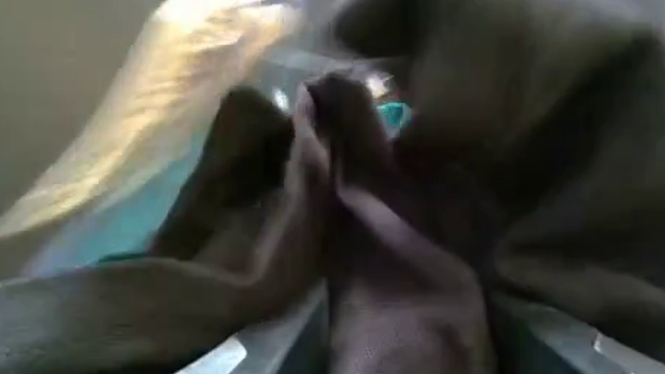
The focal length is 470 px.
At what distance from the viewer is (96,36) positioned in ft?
0.569

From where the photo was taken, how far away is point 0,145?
18.1 centimetres

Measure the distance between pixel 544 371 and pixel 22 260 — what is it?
191mm

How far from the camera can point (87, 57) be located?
0.175 m

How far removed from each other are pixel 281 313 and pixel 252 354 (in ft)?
0.052

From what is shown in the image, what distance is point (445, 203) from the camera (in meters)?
0.115

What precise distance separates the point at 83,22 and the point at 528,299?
0.561 feet

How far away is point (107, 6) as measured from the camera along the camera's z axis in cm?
17.2

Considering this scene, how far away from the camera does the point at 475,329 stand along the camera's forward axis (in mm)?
98

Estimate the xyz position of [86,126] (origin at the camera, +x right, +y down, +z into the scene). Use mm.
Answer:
(-89, -22, 177)

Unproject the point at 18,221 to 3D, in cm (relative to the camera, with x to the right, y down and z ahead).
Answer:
(-11.9, 1.3, 18.4)

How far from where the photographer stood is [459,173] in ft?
0.380

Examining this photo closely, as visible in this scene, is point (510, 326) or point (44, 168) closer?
point (510, 326)

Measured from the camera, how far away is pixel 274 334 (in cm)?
7.3

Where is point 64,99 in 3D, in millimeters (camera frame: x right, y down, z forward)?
(-97, -31, 177)

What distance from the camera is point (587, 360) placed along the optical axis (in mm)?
62

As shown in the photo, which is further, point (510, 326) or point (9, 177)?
point (9, 177)

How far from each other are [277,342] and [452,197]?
6.2 cm

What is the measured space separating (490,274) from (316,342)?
4.5 cm

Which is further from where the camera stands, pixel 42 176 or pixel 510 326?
pixel 42 176

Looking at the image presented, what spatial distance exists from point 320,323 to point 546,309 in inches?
1.64
